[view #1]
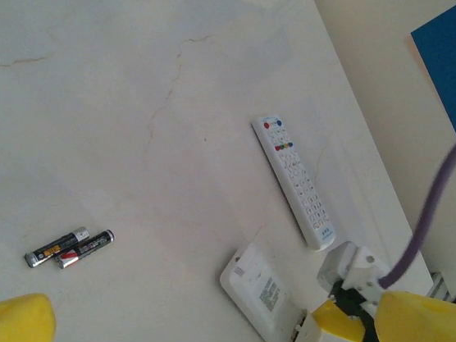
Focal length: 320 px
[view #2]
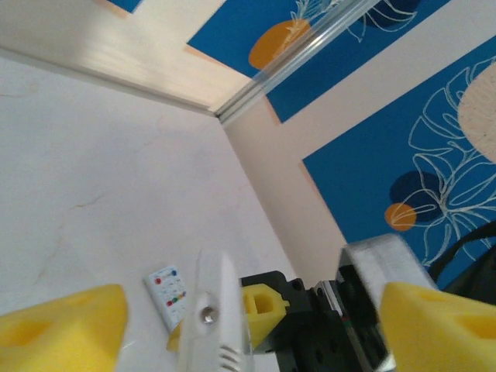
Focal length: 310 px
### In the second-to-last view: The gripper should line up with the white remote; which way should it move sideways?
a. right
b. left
a. right

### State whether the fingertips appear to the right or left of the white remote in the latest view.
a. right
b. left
a. right

